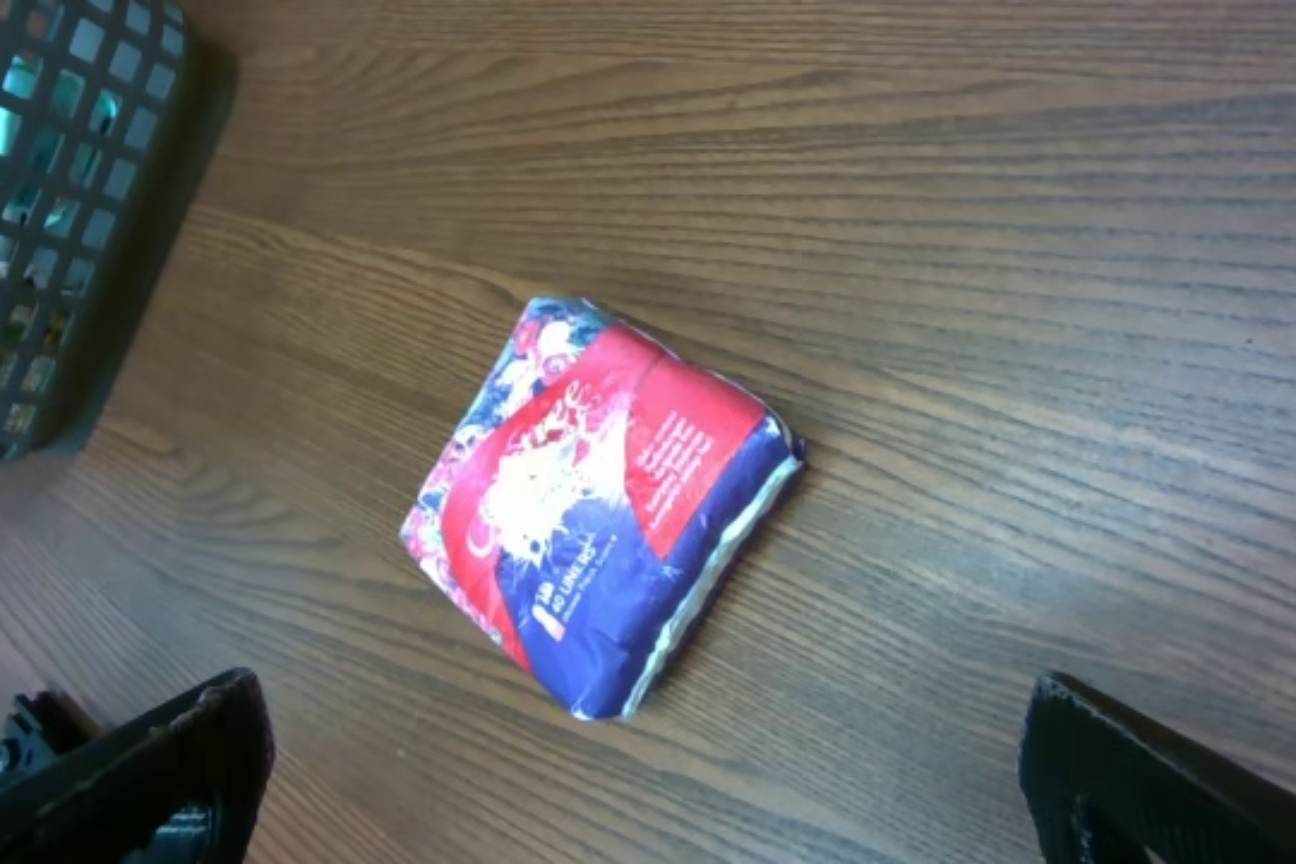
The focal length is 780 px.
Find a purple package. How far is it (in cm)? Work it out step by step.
Location: (613, 471)
Endpoints: (492, 637), (682, 360)
Apparent size = √((682 − 492)² + (637 − 360)²) = 336 px
Physical size ≈ 13.2 cm
Distance from the camera = focal length × physical size ÷ apparent size = 780 × 13.2 ÷ 336 = 30.6 cm
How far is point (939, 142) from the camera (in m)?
0.305
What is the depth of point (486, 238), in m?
0.415
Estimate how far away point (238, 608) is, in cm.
46.8
